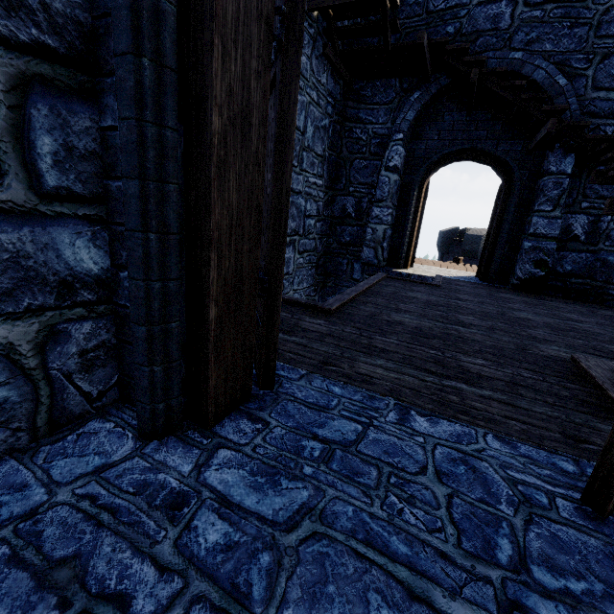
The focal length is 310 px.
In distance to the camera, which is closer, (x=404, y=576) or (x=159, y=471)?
(x=404, y=576)

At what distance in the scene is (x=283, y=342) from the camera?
2.58 m

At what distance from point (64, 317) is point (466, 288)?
6.35m

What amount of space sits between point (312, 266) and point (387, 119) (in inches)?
146

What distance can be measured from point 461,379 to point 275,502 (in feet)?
5.57

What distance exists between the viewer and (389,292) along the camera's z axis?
496cm

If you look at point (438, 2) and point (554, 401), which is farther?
point (438, 2)

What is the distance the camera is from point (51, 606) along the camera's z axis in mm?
801

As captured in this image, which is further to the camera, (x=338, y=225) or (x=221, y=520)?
(x=338, y=225)

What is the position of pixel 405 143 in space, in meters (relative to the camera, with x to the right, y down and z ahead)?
(2.23, -3.71, 6.97)

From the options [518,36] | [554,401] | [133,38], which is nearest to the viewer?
[133,38]

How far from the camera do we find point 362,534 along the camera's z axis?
108 cm

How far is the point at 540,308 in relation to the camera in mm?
4953

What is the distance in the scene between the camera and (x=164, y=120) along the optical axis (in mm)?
1069

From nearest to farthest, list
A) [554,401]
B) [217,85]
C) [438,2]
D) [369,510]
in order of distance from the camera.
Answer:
[217,85], [369,510], [554,401], [438,2]

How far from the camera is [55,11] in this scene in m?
1.07

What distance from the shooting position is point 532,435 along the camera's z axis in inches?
67.6

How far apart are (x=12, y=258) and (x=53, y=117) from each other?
54 cm

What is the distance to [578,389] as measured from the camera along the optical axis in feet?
7.58

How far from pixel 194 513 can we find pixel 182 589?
0.23 metres

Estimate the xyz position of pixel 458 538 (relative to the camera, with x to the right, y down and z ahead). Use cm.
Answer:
(54, 83, 110)

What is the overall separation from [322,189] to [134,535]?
7333 millimetres

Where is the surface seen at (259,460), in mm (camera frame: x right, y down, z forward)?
(-208, 676, 1348)
